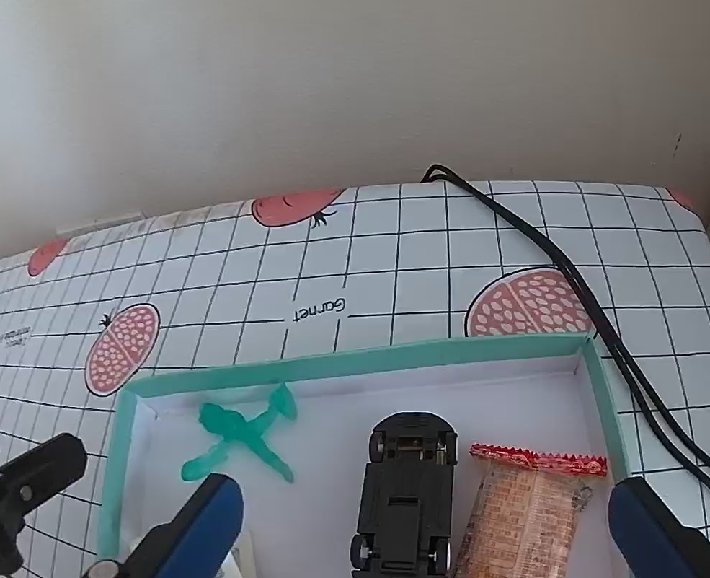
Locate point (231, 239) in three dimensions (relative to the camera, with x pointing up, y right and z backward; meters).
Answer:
(0.035, -0.086, -0.300)

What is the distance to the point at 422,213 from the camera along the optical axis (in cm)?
27.1

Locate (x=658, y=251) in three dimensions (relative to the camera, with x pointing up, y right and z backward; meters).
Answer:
(0.028, 0.175, -0.215)

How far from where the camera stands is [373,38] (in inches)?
11.27

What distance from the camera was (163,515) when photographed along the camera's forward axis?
189mm

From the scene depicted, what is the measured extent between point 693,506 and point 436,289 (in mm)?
169

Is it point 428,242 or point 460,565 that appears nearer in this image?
point 460,565

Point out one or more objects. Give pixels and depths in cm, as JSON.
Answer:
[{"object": "toy car", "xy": [406, 500], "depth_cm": 14.5}, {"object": "teal-rimmed tray", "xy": [353, 359], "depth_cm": 18.9}, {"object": "snack pack", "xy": [522, 549], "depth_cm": 12.5}]

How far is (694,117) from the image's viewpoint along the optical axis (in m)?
0.258

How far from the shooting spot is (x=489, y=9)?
0.251 metres

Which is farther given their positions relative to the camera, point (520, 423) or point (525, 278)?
point (525, 278)

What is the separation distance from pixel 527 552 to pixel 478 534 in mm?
19

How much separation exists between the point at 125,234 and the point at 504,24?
13.09 inches

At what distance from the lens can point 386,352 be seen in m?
0.185

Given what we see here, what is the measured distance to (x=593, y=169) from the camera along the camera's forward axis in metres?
0.324

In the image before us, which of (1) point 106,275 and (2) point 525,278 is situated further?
(1) point 106,275

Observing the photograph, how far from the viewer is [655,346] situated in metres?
0.183

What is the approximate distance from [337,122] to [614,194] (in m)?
0.218
